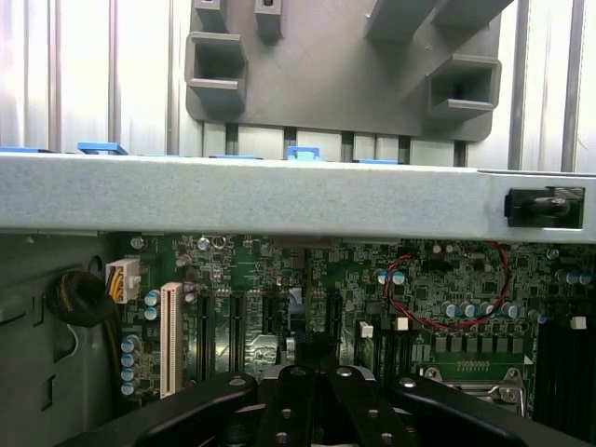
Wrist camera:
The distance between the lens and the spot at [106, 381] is 22.8 cm.
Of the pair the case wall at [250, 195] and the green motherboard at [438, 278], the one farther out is the green motherboard.
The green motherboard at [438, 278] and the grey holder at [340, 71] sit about 15.3 cm from each other.
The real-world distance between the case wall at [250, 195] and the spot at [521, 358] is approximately 24.7 cm.
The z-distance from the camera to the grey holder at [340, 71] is 24.7 cm.
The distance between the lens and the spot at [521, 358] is 24.4 cm.
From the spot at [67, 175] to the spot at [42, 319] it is 12.4 cm.
